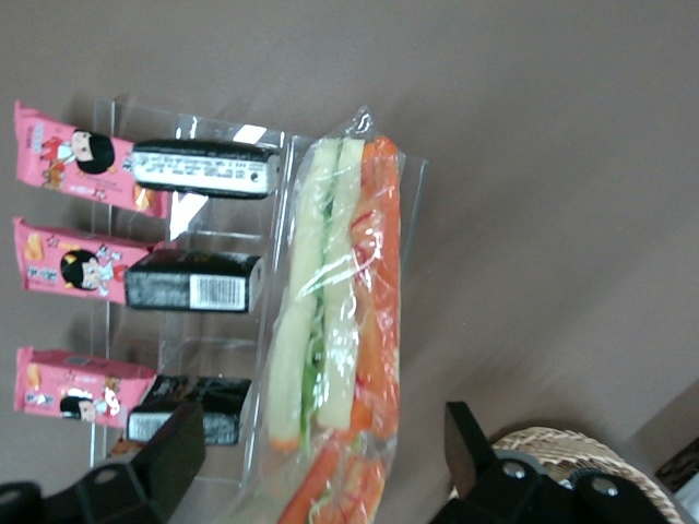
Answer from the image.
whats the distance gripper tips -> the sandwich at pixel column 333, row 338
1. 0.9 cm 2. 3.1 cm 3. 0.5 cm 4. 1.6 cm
2
